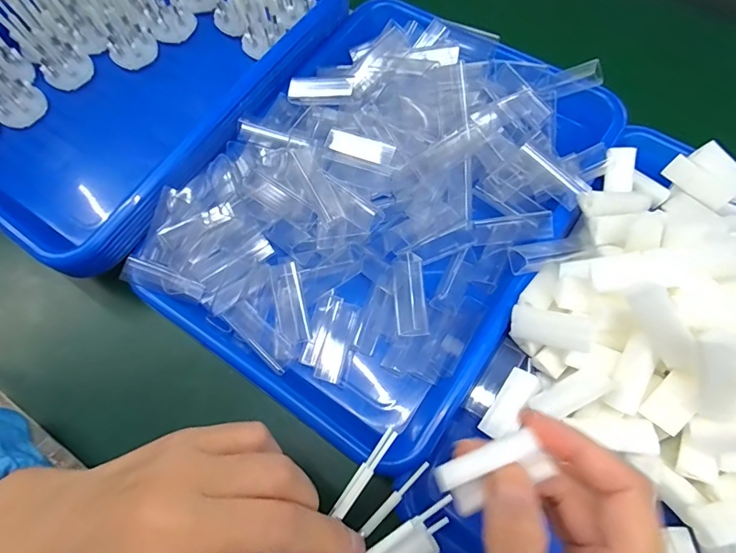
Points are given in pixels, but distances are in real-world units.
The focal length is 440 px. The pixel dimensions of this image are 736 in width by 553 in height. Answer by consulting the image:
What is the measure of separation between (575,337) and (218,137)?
285 millimetres

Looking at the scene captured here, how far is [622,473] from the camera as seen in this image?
0.552ft

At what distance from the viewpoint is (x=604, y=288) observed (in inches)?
9.62

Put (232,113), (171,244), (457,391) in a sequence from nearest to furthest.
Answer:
(457,391) < (171,244) < (232,113)

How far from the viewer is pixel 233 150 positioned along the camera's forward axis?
1.134 feet

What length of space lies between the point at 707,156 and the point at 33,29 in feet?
1.70

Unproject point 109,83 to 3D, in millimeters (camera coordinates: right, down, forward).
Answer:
(-226, -169, 382)

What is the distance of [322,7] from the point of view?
368mm

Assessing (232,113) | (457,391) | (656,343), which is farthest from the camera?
(232,113)

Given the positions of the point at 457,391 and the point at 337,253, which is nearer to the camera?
the point at 457,391

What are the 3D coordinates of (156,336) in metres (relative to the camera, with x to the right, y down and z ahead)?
(-0.422, 0.119, 0.871)

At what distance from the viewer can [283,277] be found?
1.016 ft

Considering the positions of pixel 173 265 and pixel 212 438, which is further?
pixel 173 265

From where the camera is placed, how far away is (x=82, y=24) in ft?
1.24

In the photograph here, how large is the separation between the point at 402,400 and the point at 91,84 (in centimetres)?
37.0

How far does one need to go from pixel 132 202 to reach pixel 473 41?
0.29m

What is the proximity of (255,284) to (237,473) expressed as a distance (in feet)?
0.52

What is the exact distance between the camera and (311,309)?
310 millimetres

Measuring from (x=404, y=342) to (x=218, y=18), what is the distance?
0.32m

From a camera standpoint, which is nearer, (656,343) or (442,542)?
(442,542)

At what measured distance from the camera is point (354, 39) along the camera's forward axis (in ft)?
1.29

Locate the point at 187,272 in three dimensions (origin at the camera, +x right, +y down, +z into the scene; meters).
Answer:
(-0.129, -0.003, 0.313)

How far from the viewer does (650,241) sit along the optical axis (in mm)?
265
